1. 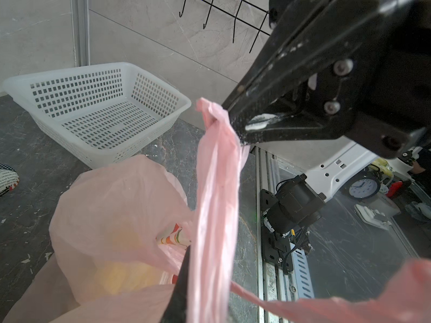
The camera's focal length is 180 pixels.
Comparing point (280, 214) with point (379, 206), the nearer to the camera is point (280, 214).
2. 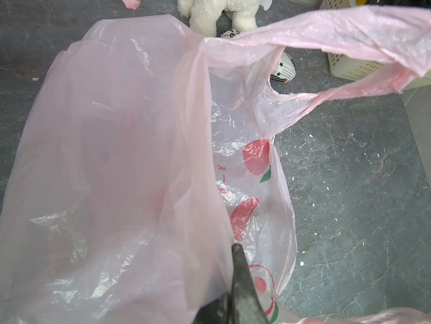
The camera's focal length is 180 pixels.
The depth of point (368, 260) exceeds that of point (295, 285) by 5.0 centimeters.
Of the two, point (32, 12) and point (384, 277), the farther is point (384, 277).
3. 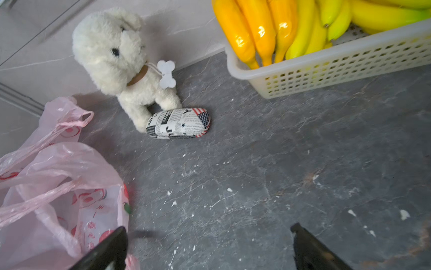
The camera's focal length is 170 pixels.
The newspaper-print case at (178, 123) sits 34.2 centimeters from the camera.
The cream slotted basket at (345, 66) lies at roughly 23.1 centimeters from the camera.
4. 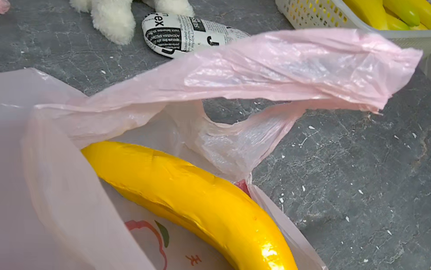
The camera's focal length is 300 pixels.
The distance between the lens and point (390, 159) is 41.5 centimeters.
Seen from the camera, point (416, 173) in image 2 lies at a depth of 44.2 centimeters.
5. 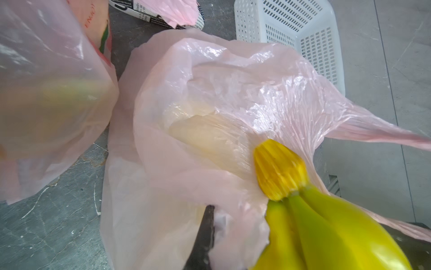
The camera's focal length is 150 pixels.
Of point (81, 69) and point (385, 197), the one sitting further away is point (385, 197).
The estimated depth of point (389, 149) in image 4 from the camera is 43.1 centimeters.
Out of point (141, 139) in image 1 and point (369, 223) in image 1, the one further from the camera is point (369, 223) in image 1.
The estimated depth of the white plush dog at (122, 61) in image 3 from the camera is 28.4 centimeters.
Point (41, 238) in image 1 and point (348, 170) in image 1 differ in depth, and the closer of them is point (41, 238) in image 1.
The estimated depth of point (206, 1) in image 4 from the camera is 53.4 centimeters.
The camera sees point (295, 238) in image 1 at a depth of 48.4 centimeters.
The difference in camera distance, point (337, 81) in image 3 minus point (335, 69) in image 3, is 3.6 centimeters.
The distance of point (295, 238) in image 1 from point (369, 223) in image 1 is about 38.1 centimeters.
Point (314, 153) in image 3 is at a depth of 25.2 centimeters.
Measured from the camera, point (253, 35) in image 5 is 27.0 centimeters away.
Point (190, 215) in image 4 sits 17.7 centimeters from the camera.
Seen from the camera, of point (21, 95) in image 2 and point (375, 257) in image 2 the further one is point (375, 257) in image 2.
